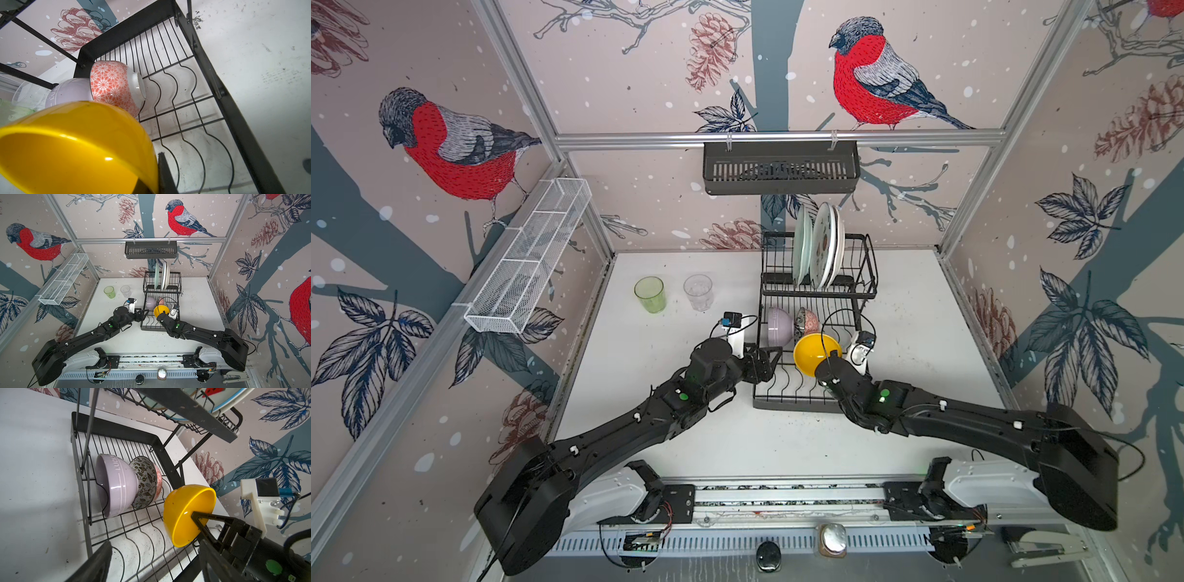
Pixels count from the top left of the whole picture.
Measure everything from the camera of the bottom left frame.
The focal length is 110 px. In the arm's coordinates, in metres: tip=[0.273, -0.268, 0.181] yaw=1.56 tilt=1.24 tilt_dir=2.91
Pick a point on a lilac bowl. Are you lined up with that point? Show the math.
Lilac bowl: at (116, 488)
Spot straight below the gripper: (105, 566)
Error right in the image ≈ -0.034 m, after correcting for the viewing angle (in raw pixels, the point is right of the landing spot)
Error up in the image ≈ 0.081 m
Image right, in the arm's axes = (cos(yaw), sin(yaw)) = (cos(1.56), sin(1.56)) = (0.011, 1.000)
Image up, in the arm's axes = (-sin(yaw), cos(yaw)) = (-1.000, 0.011)
Move = error right × image right + error up × image up = -0.034 × (0.011, 1.000) + 0.081 × (-1.000, 0.011) = (-0.081, -0.033) m
Goal = tip + move = (0.273, -0.268) + (-0.081, -0.033) = (0.192, -0.301) m
Distance to move = √((-0.081)² + (-0.033)²) = 0.087 m
Lined up (within 0.02 m)? 0.087 ≥ 0.02, so no
